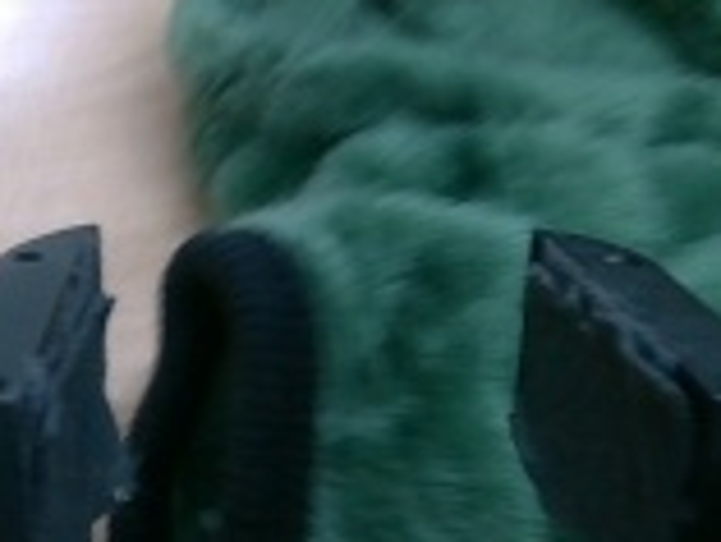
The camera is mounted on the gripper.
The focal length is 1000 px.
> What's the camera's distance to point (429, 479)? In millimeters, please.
115 mm.
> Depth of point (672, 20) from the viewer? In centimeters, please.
21.6 cm.
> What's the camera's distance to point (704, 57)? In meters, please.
0.217 m.
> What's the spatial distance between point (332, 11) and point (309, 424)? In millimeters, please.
91 mm.
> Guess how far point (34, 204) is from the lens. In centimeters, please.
15.2 cm.
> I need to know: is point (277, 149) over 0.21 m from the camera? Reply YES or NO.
NO.
